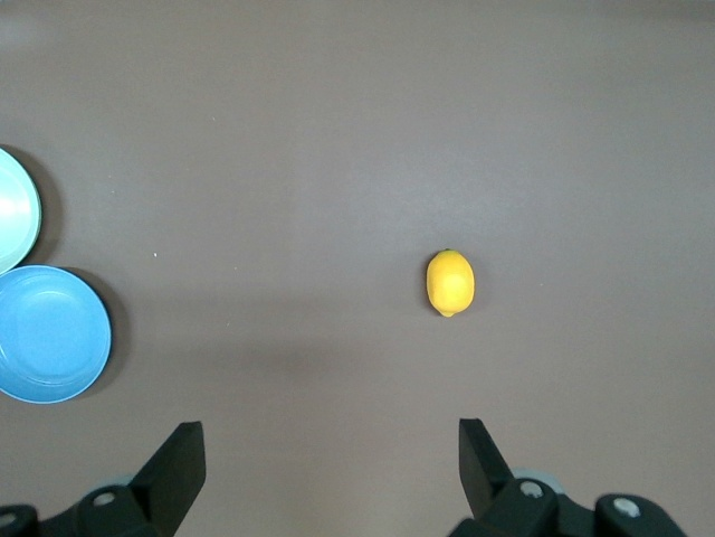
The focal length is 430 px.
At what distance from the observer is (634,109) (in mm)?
603

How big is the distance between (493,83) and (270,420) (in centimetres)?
58.1

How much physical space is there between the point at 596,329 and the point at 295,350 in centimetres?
43.9

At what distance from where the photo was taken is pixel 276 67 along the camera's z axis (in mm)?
604

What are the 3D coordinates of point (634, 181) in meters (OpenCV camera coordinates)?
(0.390, -0.126, 0.610)

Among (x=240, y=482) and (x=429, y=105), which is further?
(x=240, y=482)

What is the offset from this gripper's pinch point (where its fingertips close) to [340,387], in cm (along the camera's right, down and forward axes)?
(-1.9, 11.2, 47.1)

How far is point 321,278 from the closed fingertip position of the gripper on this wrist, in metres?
0.465

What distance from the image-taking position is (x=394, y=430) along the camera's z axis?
2.096 ft

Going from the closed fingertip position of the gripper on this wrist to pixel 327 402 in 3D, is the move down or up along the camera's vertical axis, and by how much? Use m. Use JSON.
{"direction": "down", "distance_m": 0.134}

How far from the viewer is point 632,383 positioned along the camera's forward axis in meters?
0.630

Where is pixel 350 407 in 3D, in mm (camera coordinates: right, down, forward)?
(-15, 203, 637)

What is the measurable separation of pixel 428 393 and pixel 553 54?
51.2 cm

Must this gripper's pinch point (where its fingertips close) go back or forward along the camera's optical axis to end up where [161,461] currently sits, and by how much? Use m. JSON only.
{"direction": "back", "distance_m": 0.043}

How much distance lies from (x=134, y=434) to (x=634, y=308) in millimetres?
761

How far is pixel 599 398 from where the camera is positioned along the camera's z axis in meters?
0.632

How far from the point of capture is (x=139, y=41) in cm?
60.4

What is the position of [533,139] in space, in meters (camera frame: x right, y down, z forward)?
(0.244, -0.185, 0.607)

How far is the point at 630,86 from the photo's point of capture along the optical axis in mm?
601

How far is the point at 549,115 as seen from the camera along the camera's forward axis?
0.605 m

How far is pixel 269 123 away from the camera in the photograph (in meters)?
0.609

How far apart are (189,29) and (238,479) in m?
0.656

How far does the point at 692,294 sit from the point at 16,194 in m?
0.978

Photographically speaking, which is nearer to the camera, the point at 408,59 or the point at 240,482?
the point at 408,59
